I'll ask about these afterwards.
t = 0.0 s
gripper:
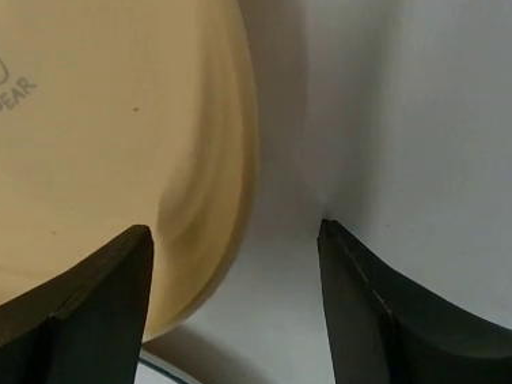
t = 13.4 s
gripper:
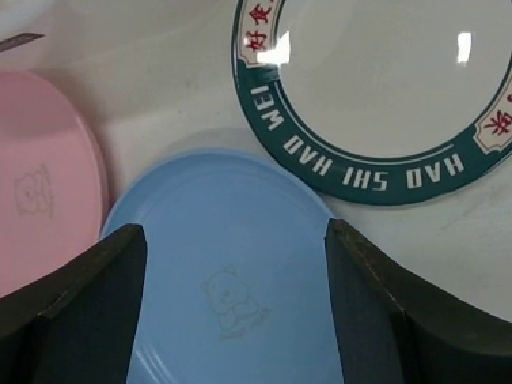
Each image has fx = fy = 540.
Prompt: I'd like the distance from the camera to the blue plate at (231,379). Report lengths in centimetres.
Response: Approximately 36.0cm

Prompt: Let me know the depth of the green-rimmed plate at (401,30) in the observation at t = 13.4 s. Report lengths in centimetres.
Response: Approximately 29.2cm

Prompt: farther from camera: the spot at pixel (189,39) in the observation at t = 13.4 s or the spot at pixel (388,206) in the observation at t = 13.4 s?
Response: The spot at pixel (189,39) in the observation at t = 13.4 s

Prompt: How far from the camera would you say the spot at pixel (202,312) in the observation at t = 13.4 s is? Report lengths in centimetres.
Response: Approximately 36.7cm

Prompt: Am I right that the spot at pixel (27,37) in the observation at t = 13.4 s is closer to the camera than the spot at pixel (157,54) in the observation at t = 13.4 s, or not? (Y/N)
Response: Y

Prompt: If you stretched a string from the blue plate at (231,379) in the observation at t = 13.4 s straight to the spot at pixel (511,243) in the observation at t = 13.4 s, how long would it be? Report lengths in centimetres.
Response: Approximately 19.5cm

